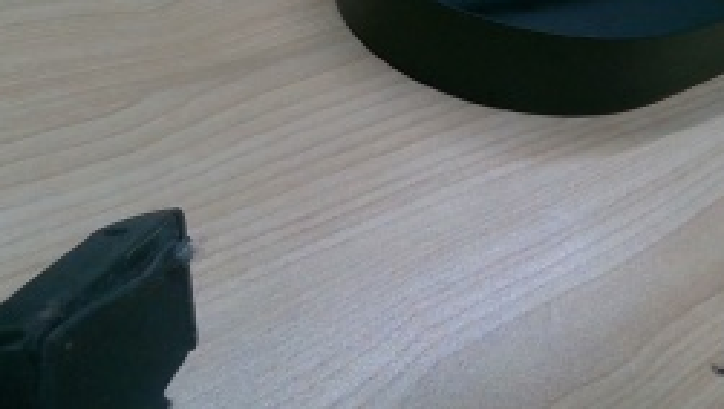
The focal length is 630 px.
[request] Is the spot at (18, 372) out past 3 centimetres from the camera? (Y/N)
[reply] Y
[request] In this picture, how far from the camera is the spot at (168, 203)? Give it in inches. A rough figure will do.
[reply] Roughly 7 inches
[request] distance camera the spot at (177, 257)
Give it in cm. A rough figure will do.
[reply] Roughly 9 centimetres
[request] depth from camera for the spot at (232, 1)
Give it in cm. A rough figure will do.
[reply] Roughly 24 centimetres
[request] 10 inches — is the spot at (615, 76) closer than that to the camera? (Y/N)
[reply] Y
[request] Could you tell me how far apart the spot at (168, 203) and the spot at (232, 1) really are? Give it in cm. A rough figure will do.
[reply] Roughly 10 centimetres
